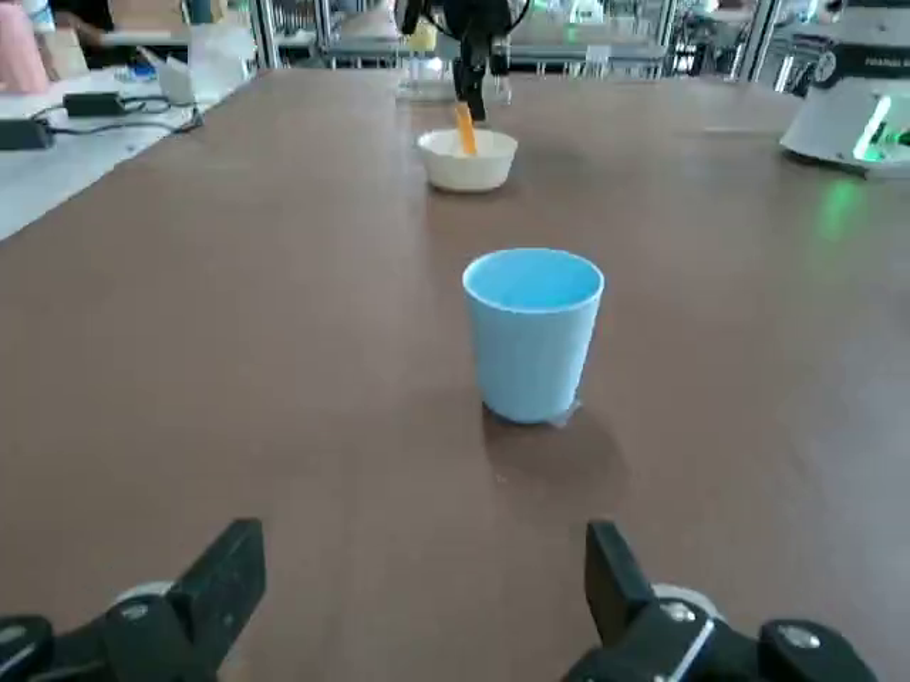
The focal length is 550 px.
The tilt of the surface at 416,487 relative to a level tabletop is 0°.
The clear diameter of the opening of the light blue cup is 6.8 cm.
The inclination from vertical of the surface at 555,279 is 17°.
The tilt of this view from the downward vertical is 55°.
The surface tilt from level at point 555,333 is 88°.
